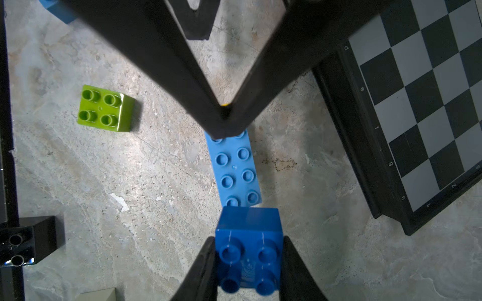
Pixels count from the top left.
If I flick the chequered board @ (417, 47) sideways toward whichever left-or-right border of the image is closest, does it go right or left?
Right

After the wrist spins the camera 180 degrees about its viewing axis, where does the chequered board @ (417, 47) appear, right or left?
Left

